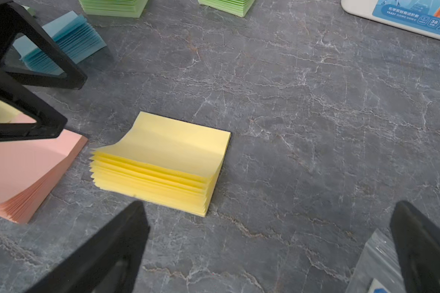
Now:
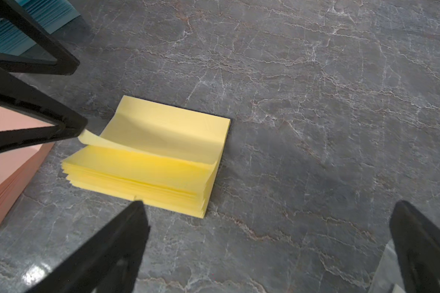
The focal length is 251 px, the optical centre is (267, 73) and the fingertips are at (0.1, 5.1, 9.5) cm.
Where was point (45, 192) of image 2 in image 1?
[70, 192]
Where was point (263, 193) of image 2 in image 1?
[257, 197]
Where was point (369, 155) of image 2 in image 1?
[351, 165]
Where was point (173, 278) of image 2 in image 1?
[177, 269]
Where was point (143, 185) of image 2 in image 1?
[154, 187]
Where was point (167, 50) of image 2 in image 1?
[178, 75]
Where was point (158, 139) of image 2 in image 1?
[167, 148]
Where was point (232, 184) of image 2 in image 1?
[230, 188]
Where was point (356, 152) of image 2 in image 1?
[340, 162]
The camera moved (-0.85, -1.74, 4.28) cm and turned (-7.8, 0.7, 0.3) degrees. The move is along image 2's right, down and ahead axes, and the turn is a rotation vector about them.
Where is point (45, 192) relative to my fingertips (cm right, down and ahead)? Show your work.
In image 1: (70, 192)
Lens distortion: small
Without the rotation = (70, 192) rotated by (7.8, -0.7, -0.3) degrees = (76, 154)
Parallax in y = 154 - 192 = -38 px
Pixels from centre = 154 - 73 = 81 px
Depth = (focal length * move down - pixels from centre * move ahead) / parallax = (251 * (-1.74) - 81 * 4.28) / (-38) = (-436.74 - 346.68) / (-38) = -783.42 / (-38) = 20.6 cm
Right of the camera ~ -18.3 cm
Down from the camera ~ 9.1 cm
From the fingertips = (right, down, depth) - fingertips = (-18.3, 9.1, 20.6) - (0.1, 5.1, 9.5) = (-18.4, 4.0, 11.1) cm
Would the fingertips close on that exact spot? no
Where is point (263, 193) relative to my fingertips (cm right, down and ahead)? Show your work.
In image 1: (257, 197)
Lens distortion: small
Without the rotation = (257, 197) rotated by (7.8, -0.7, -0.3) degrees = (255, 157)
Parallax in y = 157 - 193 = -36 px
Pixels from centre = 157 - 73 = 84 px
Depth = (focal length * move down - pixels from centre * move ahead) / parallax = (251 * (-1.74) - 84 * 4.28) / (-36) = (-436.74 - 359.52) / (-36) = -796.26 / (-36) = 22.1 cm
Right of the camera ~ -0.4 cm
Down from the camera ~ 9.9 cm
From the fingertips = (right, down, depth) - fingertips = (-0.4, 9.9, 22.1) - (0.1, 5.1, 9.5) = (-0.5, 4.8, 12.6) cm
Would the fingertips close on that exact spot? no
